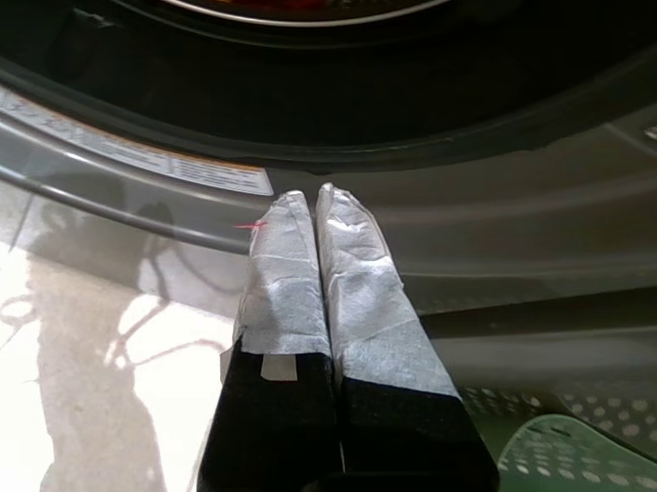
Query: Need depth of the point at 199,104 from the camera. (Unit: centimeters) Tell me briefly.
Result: The distance from the camera to the point at 199,104 is 34.1 centimeters.
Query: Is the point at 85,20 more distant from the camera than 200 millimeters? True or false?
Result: True
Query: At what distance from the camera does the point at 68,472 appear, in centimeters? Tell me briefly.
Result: The point at 68,472 appears at a camera distance of 58.5 centimeters.
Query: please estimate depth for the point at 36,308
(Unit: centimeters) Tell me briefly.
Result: The camera sees the point at 36,308 at a depth of 59.9 centimeters.
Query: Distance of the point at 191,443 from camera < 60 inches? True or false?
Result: True
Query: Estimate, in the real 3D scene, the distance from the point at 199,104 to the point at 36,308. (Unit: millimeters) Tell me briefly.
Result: Going straight from the point at 199,104 to the point at 36,308 covers 395 millimeters.
